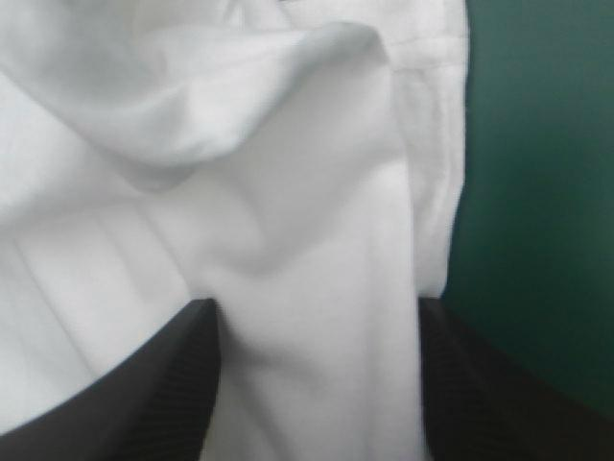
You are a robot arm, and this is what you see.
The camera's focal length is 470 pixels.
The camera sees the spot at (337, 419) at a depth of 123 millimeters.
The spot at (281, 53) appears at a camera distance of 126 millimeters.
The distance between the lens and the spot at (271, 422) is 129 millimeters.
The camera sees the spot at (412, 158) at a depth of 117 millimeters.
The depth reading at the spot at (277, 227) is 129 millimeters.
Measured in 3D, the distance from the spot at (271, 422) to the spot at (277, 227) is 53 millimeters.
